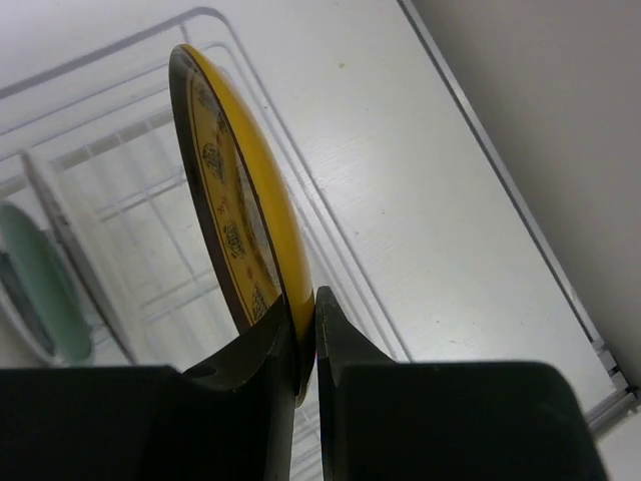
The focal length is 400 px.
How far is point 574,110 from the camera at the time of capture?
0.378 metres

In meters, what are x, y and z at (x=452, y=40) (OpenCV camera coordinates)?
(0.155, -0.242, 0.468)

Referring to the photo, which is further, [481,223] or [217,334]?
[481,223]

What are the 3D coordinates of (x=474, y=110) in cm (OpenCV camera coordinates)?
(17.8, -15.5, 46.1)

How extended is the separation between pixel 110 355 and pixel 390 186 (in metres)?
0.328

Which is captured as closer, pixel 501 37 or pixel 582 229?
pixel 501 37

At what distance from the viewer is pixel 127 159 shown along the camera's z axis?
1.274ft

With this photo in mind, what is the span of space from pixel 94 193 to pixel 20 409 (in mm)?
406

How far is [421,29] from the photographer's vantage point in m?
0.463

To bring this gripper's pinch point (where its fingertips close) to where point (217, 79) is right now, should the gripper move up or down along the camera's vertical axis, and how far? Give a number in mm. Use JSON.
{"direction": "up", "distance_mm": 76}

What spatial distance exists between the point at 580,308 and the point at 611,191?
5.82 inches

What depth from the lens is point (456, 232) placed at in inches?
17.24

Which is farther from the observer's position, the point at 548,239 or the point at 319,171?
the point at 548,239

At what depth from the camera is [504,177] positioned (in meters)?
0.453

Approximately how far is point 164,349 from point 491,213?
0.376m

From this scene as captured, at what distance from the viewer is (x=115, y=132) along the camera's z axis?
38.9cm

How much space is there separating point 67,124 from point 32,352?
23.7 cm

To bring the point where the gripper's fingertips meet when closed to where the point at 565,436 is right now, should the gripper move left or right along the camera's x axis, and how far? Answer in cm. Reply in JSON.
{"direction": "right", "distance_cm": 2.4}

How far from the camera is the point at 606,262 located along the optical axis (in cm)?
43.4

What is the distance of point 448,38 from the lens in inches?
18.57

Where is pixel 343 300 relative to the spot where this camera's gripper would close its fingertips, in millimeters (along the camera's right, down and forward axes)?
(27, 40, 264)

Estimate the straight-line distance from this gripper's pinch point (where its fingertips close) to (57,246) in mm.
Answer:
208

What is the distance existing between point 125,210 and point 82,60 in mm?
160

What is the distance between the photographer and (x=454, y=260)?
435 millimetres

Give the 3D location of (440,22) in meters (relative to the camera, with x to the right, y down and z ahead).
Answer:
(0.141, -0.265, 0.471)
